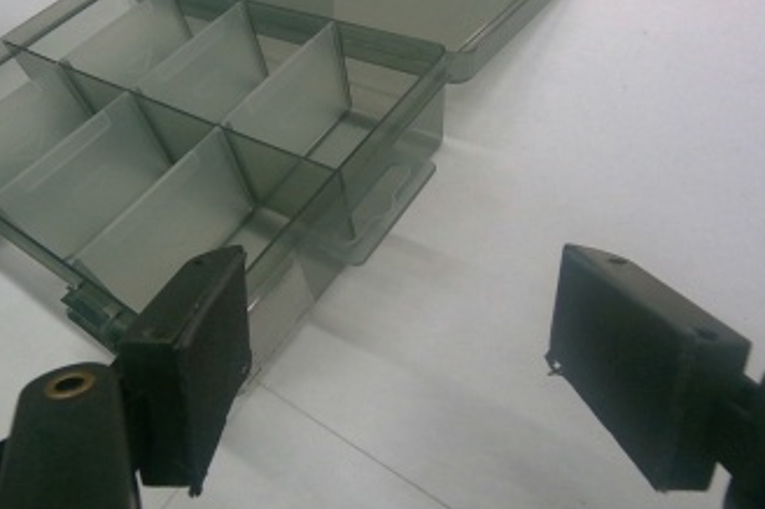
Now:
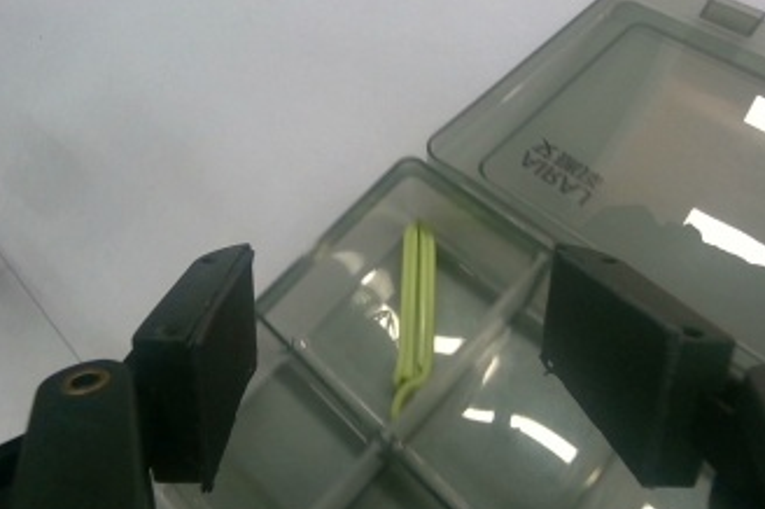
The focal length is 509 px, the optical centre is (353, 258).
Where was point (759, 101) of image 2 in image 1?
out of view
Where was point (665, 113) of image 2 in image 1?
out of view
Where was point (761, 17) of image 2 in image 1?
out of view
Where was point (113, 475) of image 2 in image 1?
on the gripper
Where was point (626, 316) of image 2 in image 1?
on the gripper
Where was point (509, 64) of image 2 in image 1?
out of view
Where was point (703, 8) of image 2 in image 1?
out of view
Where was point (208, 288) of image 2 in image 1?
on the gripper
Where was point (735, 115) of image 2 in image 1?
out of view
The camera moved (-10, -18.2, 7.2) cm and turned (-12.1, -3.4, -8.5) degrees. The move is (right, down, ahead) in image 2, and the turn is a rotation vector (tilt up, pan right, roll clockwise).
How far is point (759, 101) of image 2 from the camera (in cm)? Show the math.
Same point in image 1: out of view, so can't triangulate
Estimated depth ≈ 18.6 cm
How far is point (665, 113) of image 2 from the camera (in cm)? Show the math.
Same point in image 1: out of view, so can't triangulate
Estimated depth ≈ 19.0 cm
